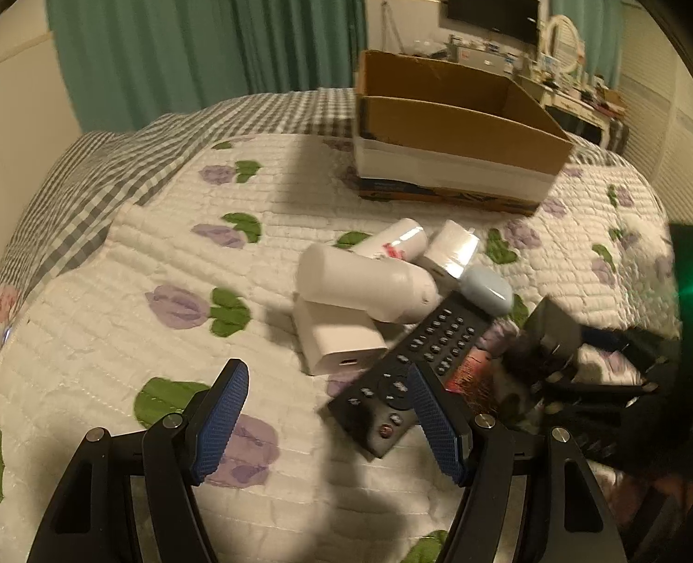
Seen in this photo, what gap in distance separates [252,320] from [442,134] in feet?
0.678

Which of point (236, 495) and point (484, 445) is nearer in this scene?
point (484, 445)

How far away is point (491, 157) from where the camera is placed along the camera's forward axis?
0.217 meters

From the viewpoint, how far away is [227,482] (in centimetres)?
9.2

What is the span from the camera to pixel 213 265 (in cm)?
19.1

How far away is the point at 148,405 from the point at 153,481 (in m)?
0.078

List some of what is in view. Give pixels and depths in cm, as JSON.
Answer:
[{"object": "white charger", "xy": [337, 339], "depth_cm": 17.2}, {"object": "black remote", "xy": [415, 346], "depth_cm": 17.9}, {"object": "open cardboard box", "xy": [457, 126], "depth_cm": 19.7}, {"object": "pale blue case", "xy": [485, 288], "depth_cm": 21.2}]

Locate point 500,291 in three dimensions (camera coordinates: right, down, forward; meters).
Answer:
(0.126, 0.007, 0.210)

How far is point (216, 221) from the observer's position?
0.243m

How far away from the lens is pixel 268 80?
1.748 m

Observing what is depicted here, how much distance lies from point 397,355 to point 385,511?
0.094m

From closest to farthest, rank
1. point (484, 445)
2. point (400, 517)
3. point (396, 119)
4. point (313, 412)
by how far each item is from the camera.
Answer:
point (484, 445), point (400, 517), point (313, 412), point (396, 119)

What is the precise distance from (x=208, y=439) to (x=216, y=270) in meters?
0.143

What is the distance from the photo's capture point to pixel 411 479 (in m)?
0.124

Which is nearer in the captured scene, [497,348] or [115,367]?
[115,367]

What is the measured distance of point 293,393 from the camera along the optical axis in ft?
0.511

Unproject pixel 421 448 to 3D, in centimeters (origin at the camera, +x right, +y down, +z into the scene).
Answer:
(4.4, 9.4, 13.9)

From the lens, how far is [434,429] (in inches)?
3.28
